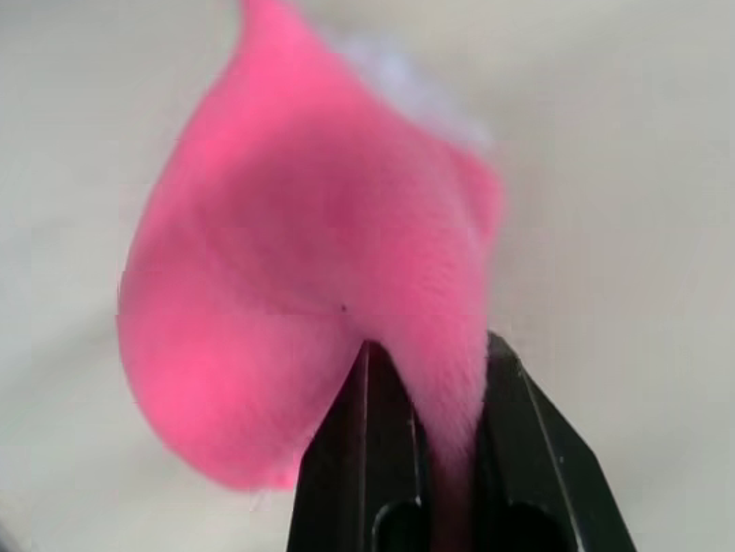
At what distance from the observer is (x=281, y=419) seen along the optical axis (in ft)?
0.318

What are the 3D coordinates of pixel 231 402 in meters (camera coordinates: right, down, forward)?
(-0.026, 0.024, 0.100)

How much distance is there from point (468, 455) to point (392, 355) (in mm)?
16

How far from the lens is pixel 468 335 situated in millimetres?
67

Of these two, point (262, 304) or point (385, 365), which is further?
point (262, 304)

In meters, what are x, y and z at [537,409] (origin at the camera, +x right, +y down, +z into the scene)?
(0.021, 0.016, 0.064)

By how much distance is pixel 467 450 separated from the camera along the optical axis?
2.50 inches

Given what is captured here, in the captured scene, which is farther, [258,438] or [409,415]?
[258,438]

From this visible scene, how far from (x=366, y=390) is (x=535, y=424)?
21 millimetres

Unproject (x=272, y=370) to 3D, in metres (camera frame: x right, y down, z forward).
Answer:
(-0.017, 0.017, 0.096)

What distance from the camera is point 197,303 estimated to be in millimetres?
104

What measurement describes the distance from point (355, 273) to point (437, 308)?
15 mm

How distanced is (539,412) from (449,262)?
2.2 cm

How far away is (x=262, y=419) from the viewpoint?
9.8 cm

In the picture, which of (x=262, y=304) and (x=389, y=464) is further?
(x=262, y=304)

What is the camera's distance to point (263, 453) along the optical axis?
100 millimetres

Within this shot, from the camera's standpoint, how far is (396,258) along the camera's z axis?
0.231ft

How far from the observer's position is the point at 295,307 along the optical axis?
94 millimetres

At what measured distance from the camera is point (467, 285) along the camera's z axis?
2.71 inches

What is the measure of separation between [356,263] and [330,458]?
0.091ft
